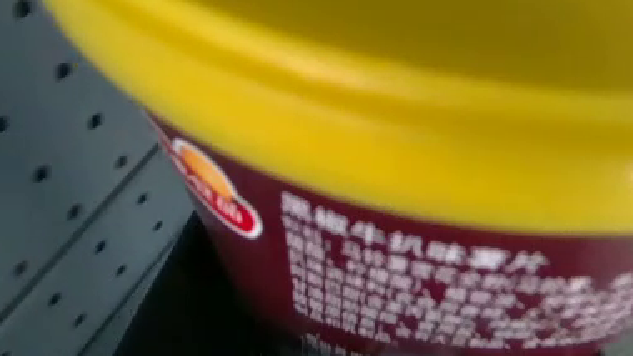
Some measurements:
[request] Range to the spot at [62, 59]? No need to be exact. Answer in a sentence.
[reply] The range from the camera to the spot at [62, 59] is 171mm.
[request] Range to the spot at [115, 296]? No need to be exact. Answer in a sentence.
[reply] The range from the camera to the spot at [115, 296] is 231mm.
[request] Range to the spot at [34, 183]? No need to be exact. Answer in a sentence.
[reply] The range from the camera to the spot at [34, 183] is 178mm.
